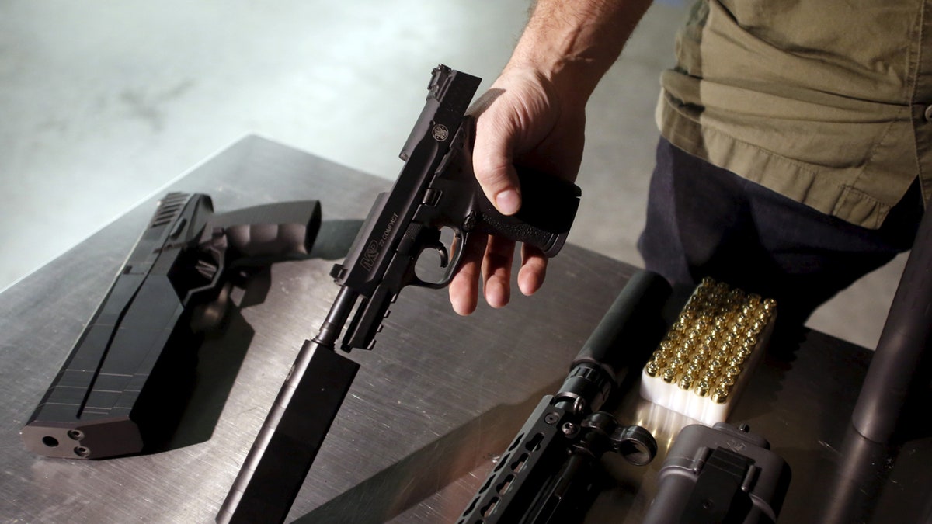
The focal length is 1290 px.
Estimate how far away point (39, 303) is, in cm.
101.5
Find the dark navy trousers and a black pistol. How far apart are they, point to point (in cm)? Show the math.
Dark navy trousers: at (760, 237), depth ≈ 108.1 cm
Black pistol: at (155, 324), depth ≈ 96.4 cm
Difference in the image plane ≈ 48.2 cm
Depth difference = 108.1 - 96.4 = 11.7 cm
Distance = √(difference in the image plane² + depth difference²) = √(48.2² + 11.7²) = 49.6 cm
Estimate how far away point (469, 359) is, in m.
0.981
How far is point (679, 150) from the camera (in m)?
1.091
